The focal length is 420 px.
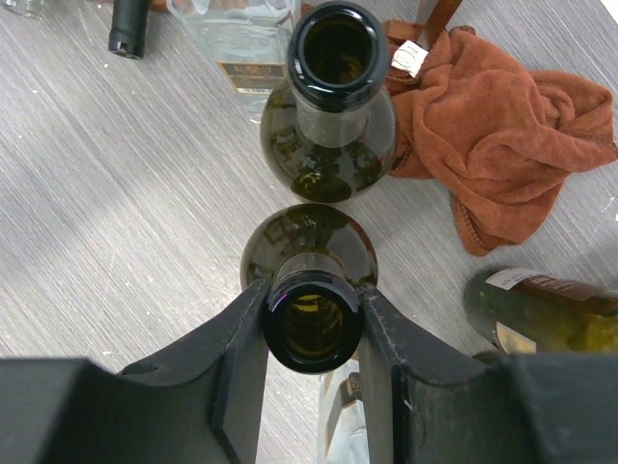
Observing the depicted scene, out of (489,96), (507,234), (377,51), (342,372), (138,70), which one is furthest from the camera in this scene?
(138,70)

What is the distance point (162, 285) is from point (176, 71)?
8.14 inches

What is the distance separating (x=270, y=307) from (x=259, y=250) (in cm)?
9.9

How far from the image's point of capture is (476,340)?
0.404 m

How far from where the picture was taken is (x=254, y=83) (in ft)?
1.019

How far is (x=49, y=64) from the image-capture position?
0.406 meters

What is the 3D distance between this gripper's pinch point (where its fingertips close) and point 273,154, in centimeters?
9.0

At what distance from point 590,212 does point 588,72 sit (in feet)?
0.440

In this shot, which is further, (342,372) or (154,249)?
(154,249)

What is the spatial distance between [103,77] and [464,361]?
0.434 metres

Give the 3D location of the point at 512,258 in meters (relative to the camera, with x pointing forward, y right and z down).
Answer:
(0.400, 0.198, 0.026)

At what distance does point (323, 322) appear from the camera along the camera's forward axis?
0.126 m

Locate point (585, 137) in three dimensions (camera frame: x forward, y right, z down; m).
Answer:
(0.357, 0.243, -0.083)

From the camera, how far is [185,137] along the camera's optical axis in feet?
1.328

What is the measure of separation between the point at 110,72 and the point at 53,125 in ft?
0.246

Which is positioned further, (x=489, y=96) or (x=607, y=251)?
(x=607, y=251)

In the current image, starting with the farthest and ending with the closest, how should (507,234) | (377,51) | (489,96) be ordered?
(507,234)
(489,96)
(377,51)

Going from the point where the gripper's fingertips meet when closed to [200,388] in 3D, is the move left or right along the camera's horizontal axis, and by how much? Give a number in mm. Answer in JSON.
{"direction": "left", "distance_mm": 17}

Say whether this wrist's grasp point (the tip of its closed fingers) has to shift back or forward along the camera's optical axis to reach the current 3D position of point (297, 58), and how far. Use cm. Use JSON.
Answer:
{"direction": "back", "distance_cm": 3.5}

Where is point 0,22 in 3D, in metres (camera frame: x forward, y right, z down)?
(0.406, -0.294, -0.200)

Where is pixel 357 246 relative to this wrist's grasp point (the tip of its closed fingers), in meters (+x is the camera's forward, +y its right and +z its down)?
(0.068, 0.024, -0.013)

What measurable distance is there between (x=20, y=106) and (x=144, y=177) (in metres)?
0.137

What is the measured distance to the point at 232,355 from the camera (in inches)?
3.18

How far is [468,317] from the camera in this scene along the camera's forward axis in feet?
1.294

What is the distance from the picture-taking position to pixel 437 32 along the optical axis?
1.066 ft

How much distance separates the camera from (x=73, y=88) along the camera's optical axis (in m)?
0.406
